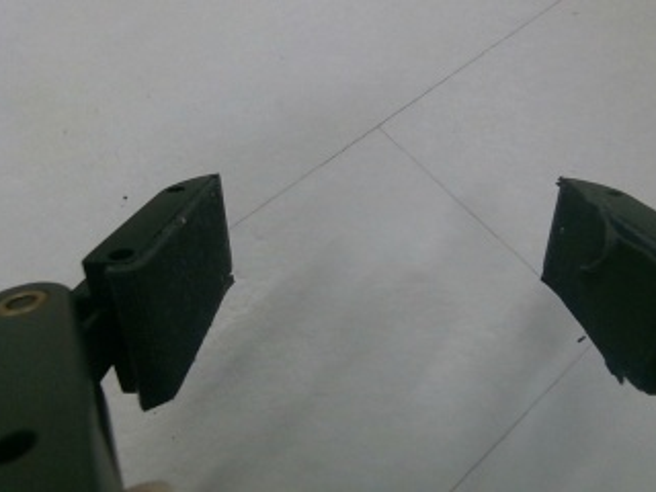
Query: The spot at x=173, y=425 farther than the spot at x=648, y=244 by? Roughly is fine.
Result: ~5 cm
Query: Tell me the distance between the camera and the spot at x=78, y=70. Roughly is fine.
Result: ~17 cm
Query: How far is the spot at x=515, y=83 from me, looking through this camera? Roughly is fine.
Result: ~15 cm
